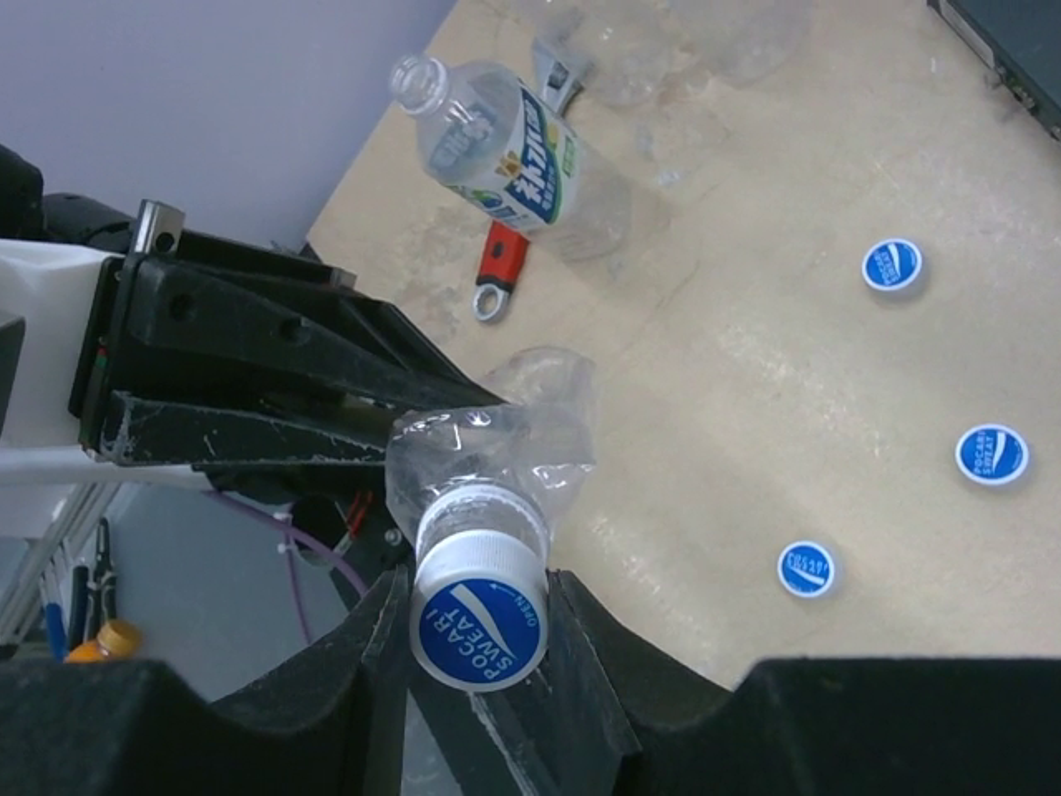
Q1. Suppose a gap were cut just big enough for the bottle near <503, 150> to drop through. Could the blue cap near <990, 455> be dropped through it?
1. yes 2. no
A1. 1. yes

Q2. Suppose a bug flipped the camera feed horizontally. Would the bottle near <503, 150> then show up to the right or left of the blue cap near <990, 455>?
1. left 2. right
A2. 2. right

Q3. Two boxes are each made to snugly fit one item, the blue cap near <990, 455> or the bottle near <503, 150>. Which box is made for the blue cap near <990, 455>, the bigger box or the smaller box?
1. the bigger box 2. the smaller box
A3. 2. the smaller box

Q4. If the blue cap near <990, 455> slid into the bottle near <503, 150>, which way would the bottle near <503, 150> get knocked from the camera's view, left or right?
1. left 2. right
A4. 1. left

